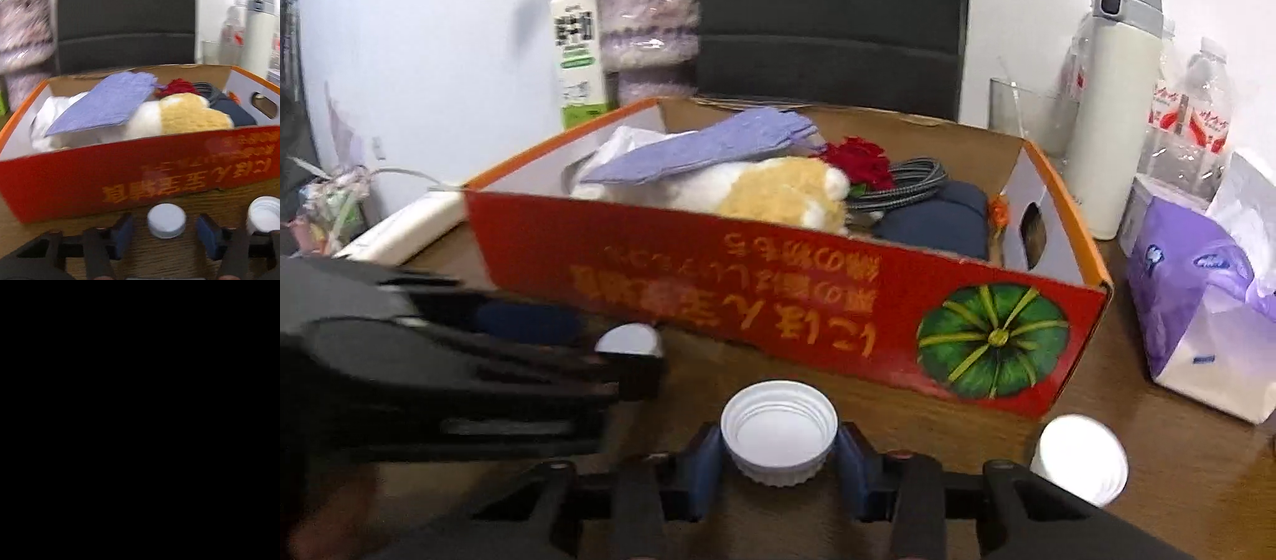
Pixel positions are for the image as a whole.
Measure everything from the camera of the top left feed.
Prompt: Can I get the width of the small flat cap at pixel (166, 224), in inches? Roughly is fine. Spell it out.
Response: one inch

Prompt: Next: the purple vase at pixel (22, 44) or the red cardboard box at pixel (112, 175), which is closer to the camera?
Response: the red cardboard box

Prompt: What is the Euclidean distance between the purple vase at pixel (22, 44) and the red cardboard box at pixel (112, 175), in inches? Roughly is fine. Spell it out.
Response: thirteen inches

